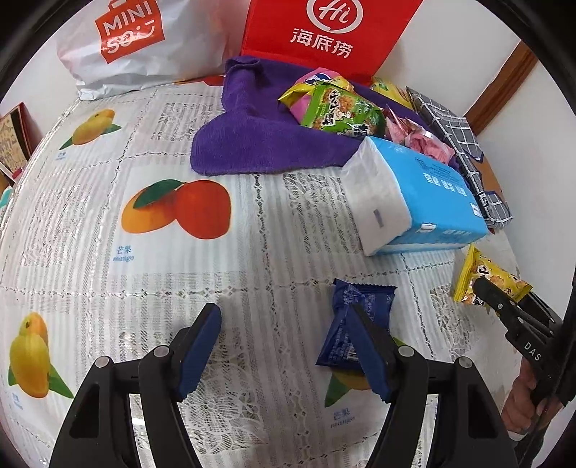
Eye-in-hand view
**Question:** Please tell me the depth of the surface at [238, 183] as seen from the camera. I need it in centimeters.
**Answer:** Somewhere near 16.4 centimeters.

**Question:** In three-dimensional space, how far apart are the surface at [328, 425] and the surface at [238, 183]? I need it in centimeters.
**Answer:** Around 18.0 centimeters.

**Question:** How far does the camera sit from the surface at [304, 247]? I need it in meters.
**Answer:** Estimated at 0.155 meters.

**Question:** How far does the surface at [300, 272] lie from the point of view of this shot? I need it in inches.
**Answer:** Approximately 5.7 inches.

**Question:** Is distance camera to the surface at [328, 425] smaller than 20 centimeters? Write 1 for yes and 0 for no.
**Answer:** 1

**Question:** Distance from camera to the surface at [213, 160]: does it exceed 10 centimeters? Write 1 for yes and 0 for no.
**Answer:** 1

